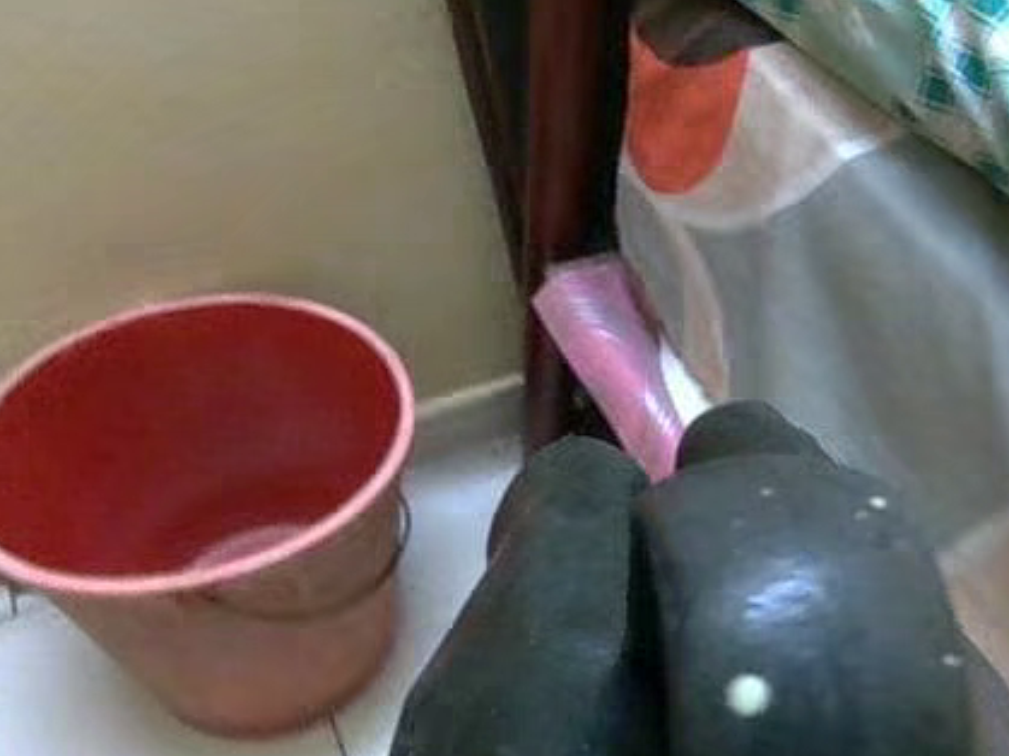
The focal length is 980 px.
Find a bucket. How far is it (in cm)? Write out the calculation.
Position in the image: (186, 470)
Edges: (53, 346), (393, 618)
Size in the image = sqrt((393 - 53)^2 + (618 - 346)^2) = 435 px
Real size: about 32.2 cm
Distance from the camera = focal length * real size / size in the image = 980 * 32.2 / 435 = 72.5 cm
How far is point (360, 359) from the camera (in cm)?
74.1
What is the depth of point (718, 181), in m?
0.518
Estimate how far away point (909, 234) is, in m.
0.414
